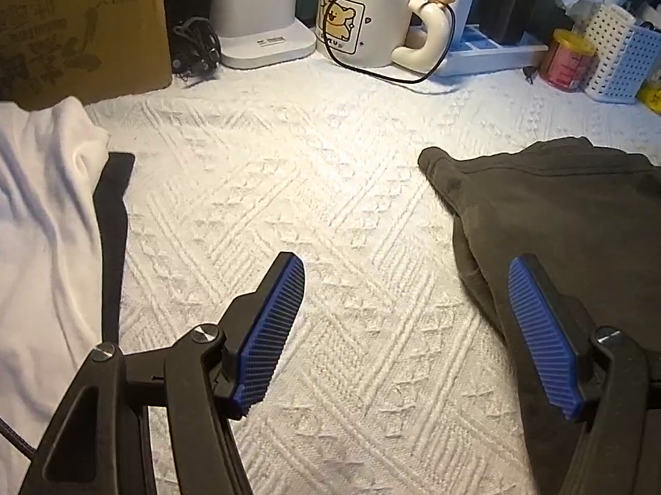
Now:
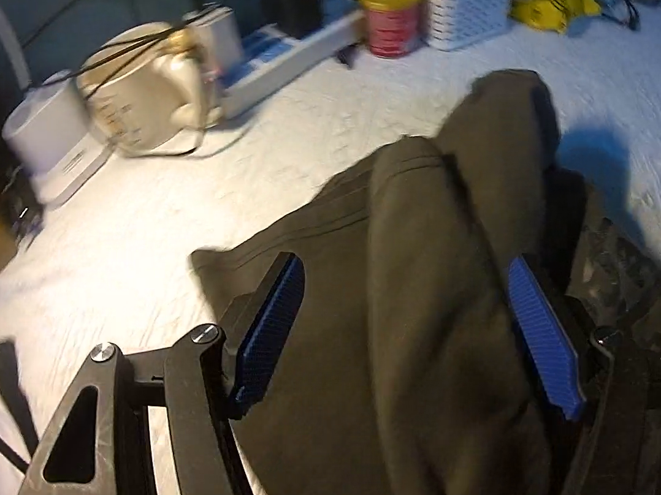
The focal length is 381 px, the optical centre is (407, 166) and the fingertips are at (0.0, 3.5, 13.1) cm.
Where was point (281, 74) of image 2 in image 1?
[485, 63]
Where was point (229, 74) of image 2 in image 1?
[453, 42]
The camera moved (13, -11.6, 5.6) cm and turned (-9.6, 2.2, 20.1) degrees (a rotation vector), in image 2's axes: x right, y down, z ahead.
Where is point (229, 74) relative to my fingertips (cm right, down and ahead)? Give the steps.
In image 1: (453, 42)
Lens distortion: too large to triangulate
Depth by eye: about 30.6 cm
Right of the camera: about -15.9 cm
Down from the camera: about -8.2 cm
From the fingertips = (right, down, depth) - fingertips = (-15.9, -8.2, 30.6) - (0.0, 3.5, 13.1) = (-15.9, -11.7, 17.5) cm
If I closed now, would that point be between the fingertips? no
